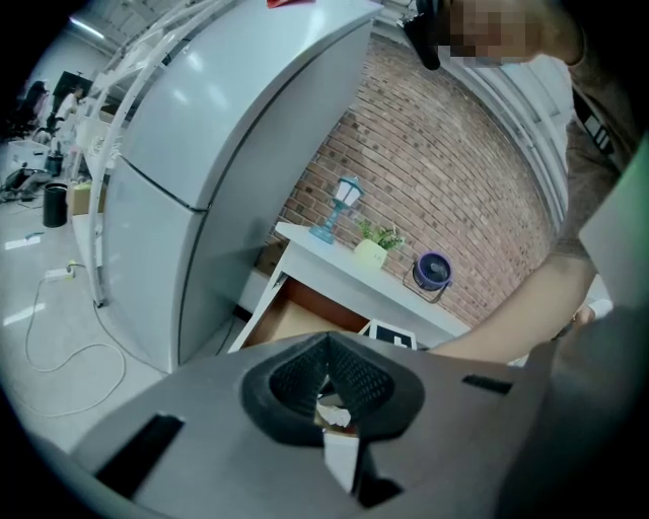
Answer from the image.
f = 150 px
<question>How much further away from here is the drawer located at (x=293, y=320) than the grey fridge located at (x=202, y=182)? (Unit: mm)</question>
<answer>177</answer>
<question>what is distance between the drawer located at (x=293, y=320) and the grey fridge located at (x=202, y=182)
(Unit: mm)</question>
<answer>381</answer>
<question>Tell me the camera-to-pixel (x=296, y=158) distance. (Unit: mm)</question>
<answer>537</answer>
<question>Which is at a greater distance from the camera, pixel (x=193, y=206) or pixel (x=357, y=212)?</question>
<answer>pixel (x=357, y=212)</answer>
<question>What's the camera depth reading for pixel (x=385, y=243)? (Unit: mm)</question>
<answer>588</answer>
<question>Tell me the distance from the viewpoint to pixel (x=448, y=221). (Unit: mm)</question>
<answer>797</answer>
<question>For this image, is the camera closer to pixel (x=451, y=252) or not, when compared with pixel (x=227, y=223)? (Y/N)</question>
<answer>N</answer>
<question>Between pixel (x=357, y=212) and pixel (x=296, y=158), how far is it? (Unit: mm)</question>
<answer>419</answer>
